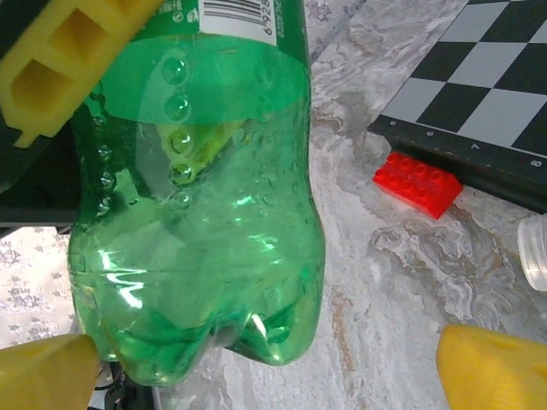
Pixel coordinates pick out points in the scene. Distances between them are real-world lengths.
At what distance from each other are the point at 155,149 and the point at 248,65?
0.025m

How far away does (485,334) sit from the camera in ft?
0.281

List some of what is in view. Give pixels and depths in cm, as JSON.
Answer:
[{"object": "red brick", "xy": [417, 185], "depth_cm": 30.0}]

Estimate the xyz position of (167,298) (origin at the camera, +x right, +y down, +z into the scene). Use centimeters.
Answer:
(-2.1, 1.9, 7.7)

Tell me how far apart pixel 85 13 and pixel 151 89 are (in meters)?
0.018

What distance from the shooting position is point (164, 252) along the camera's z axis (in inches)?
3.06

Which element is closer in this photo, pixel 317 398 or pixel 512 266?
pixel 512 266

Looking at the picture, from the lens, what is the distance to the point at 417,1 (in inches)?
18.20

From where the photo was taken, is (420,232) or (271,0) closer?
(271,0)

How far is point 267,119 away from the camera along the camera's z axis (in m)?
0.082

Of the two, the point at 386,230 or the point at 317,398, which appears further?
the point at 386,230

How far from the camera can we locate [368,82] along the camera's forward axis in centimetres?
44.5

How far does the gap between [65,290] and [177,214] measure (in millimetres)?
632

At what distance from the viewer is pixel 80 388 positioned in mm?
87

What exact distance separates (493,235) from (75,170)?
255mm

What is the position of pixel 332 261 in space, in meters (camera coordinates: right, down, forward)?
(0.052, 0.050, 0.344)

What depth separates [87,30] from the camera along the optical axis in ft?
0.223

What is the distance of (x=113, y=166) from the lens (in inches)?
3.20
